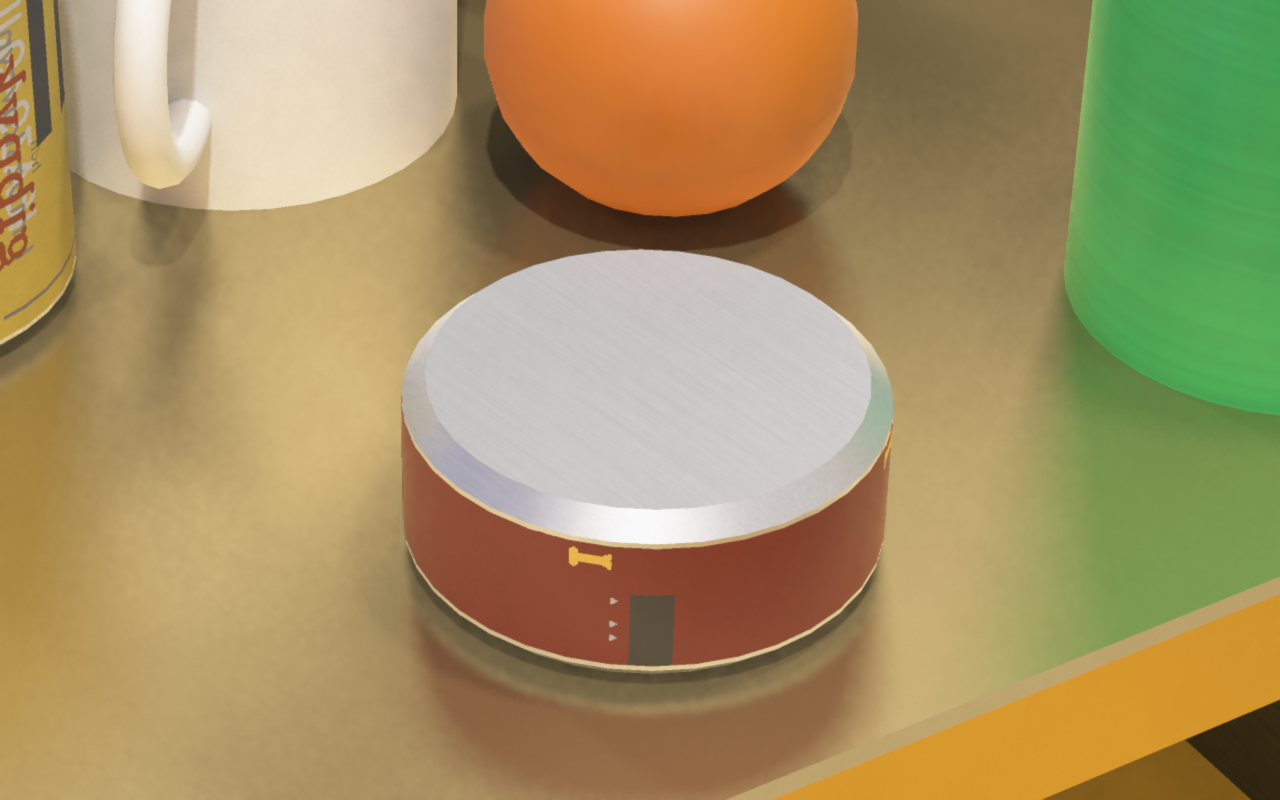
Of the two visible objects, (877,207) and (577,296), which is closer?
(577,296)

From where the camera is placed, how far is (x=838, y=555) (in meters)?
0.665

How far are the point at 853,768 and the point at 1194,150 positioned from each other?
13.6cm

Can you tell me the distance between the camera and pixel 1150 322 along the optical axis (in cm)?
73.4

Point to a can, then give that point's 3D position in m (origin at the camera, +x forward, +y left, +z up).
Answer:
(645, 460), at (0.656, -0.001, -0.010)

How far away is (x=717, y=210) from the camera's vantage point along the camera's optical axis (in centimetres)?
77.0

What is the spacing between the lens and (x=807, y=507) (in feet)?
2.141

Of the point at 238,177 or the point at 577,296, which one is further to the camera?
the point at 238,177

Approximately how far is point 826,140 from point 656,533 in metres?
0.181

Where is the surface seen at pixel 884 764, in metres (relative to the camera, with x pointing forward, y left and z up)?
(0.655, -0.041, -0.061)

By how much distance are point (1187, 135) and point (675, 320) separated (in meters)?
0.100

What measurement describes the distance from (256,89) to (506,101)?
4.9cm

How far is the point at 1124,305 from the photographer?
73.8cm

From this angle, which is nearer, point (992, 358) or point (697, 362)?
point (697, 362)

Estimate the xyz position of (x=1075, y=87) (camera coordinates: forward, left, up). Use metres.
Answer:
(0.825, -0.091, 0.066)

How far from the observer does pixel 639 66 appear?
29.00 inches

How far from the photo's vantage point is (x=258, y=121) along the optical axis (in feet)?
2.516

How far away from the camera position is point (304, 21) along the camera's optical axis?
757 millimetres
